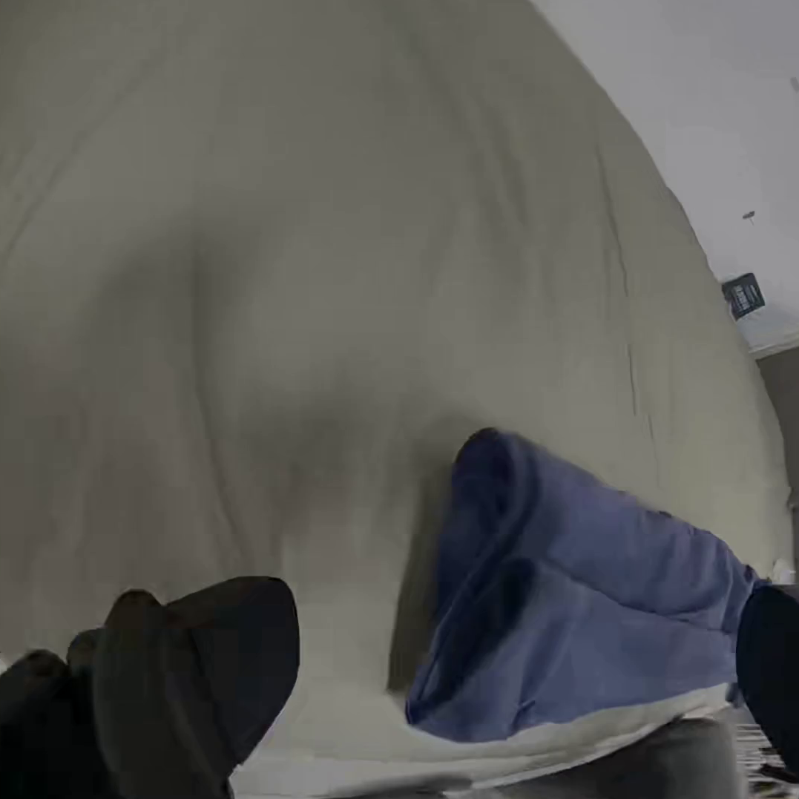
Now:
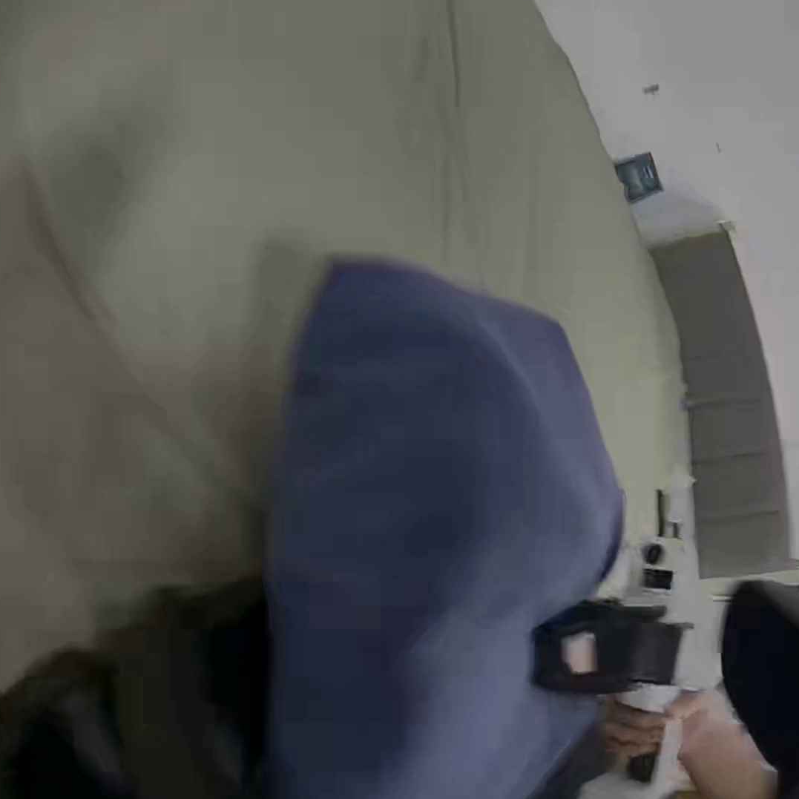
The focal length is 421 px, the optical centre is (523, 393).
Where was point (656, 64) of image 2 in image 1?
[751, 193]
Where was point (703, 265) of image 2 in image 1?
out of view
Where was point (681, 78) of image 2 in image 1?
[773, 203]
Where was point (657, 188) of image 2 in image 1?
[760, 303]
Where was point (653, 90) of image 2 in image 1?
[750, 214]
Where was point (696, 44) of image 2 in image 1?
[783, 171]
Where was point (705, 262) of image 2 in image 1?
out of view
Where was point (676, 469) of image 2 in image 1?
[780, 563]
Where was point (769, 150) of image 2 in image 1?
out of view
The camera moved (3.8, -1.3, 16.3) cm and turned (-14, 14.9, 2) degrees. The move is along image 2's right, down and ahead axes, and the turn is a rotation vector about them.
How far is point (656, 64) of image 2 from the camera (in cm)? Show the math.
Same point in image 1: (751, 193)
Lens distortion: too large to triangulate
Depth by eye ≈ 83.4 cm
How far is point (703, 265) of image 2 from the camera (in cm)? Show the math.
Same point in image 1: out of view, so can't triangulate
Depth by eye ≈ 129.9 cm
